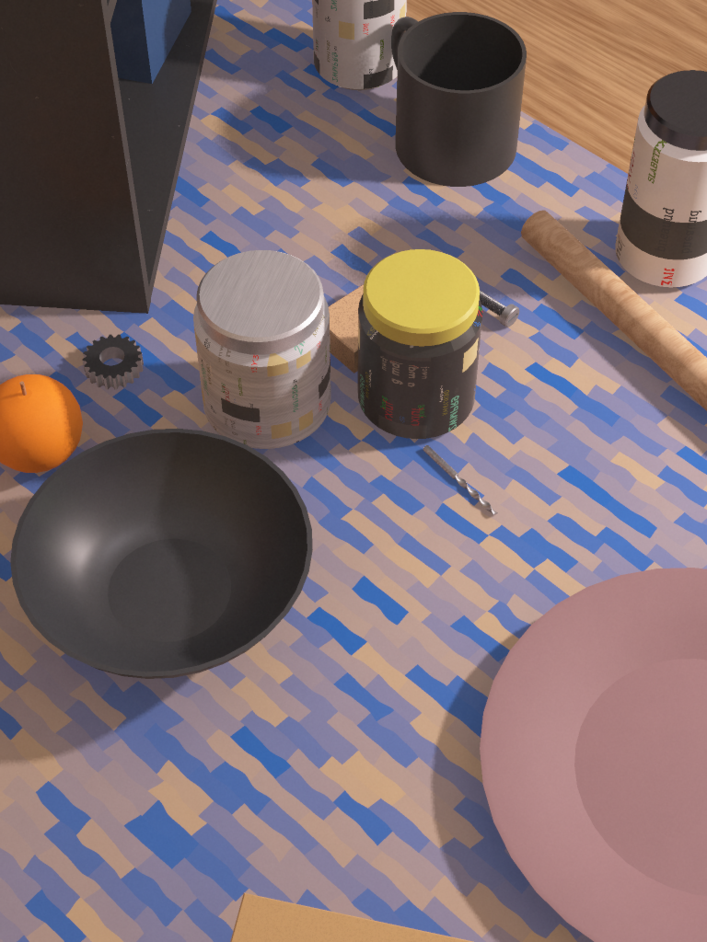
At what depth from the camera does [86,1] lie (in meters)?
0.87

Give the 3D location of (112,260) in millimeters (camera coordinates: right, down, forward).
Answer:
(-157, -138, 1034)

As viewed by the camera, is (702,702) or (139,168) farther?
(139,168)

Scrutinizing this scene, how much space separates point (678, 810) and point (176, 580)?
31.5 cm

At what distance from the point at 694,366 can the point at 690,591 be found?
167mm

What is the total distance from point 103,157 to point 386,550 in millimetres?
295

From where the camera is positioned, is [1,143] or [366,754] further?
[1,143]

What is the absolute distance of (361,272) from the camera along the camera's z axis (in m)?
1.09

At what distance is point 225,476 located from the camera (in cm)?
95.1

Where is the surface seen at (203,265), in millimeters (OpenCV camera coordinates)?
(-104, -143, 1100)

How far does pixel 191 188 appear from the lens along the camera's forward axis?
114.8cm

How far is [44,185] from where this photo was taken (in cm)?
98.6

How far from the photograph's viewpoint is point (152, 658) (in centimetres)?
89.9

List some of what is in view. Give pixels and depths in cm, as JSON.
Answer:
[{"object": "bolt", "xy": [500, 309], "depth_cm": 106.0}, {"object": "jar", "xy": [263, 349], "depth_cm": 92.4}]

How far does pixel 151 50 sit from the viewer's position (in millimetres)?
1184

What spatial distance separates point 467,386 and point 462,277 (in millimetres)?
71

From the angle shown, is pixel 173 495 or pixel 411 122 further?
pixel 411 122

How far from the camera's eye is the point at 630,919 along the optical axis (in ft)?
2.62
